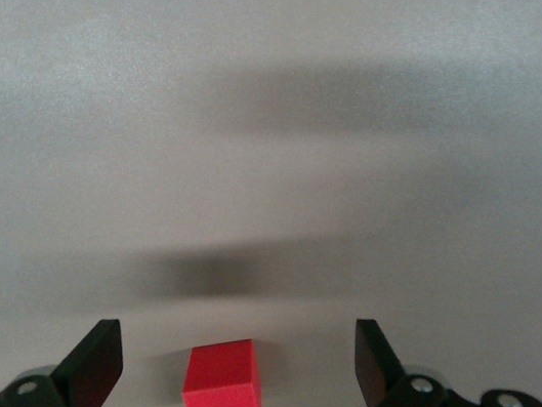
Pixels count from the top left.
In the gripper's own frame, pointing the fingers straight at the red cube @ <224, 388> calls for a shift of 9mm to the left and 32mm down.
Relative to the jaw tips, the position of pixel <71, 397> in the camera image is lower.
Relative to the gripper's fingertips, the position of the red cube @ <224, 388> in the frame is lower.
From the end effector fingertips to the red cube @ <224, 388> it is 40mm.
